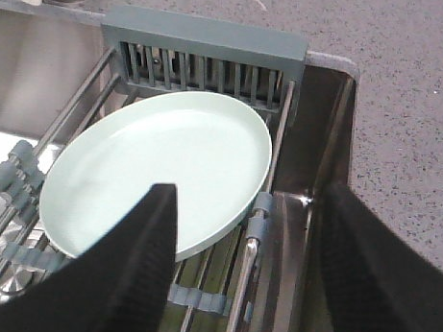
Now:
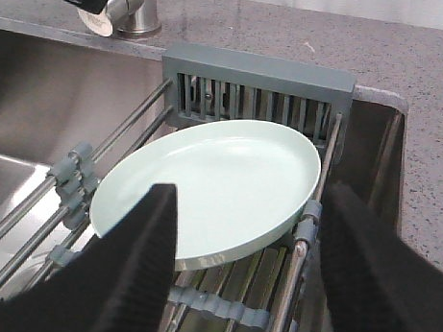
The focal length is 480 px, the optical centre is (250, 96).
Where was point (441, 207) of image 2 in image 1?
[387, 195]
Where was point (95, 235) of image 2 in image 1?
[48, 230]
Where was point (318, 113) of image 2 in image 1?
[271, 79]
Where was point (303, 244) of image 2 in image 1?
[254, 241]
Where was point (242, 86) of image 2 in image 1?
[191, 54]
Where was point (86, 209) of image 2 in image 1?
[36, 204]
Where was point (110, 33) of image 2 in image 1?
[39, 2]
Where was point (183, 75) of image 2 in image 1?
[126, 43]
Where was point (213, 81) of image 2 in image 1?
[160, 49]
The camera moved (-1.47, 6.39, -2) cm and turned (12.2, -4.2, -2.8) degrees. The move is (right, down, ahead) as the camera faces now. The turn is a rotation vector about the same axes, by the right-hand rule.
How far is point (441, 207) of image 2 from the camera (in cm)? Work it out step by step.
Same point in image 1: (387, 195)
Lens distortion: small
Corrected for the turn = (387, 195) rotated by (-12.2, 4.2, 2.8) degrees = (430, 321)
Shift in y = 321 - 207 = 114 px
Pixels from centre = 321 - 96 = 225 px
Depth = (focal length · move down - pixels from centre · move ahead) / shift = (480 · 6.39 - 225 · (-2)) / 114 = (3067.2 - (-450)) / 114 = 3517.2 / 114 = 30.9 cm
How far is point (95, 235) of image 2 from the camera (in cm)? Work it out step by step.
Same point in image 1: (48, 230)
Lens distortion: small
Corrected for the turn = (48, 230) rotated by (-12.2, 4.2, 2.8) degrees = (64, 333)
Shift in y = 333 - 235 = 98 px
Pixels from centre = 333 - 96 = 237 px
Depth = (focal length · move down - pixels from centre · move ahead) / shift = (480 · 6.39 - 237 · (-2)) / 98 = (3067.2 - (-474)) / 98 = 3541.2 / 98 = 36.1 cm
